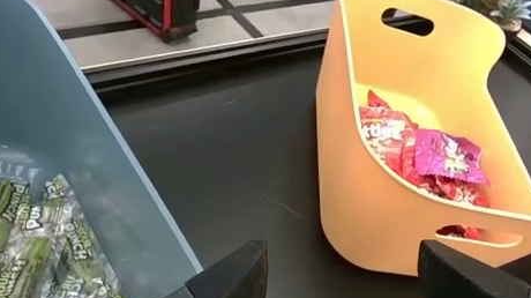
Input: Should a rope on the magenta packet at column 448, row 155 be pulled leftwards to centre it in the frame? Return JSON.
Output: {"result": "yes"}
Input: Of the two sideways gaps around the blue bin at column 22, row 113, is the gap to the left border the larger one? Return JSON.
Output: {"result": "no"}
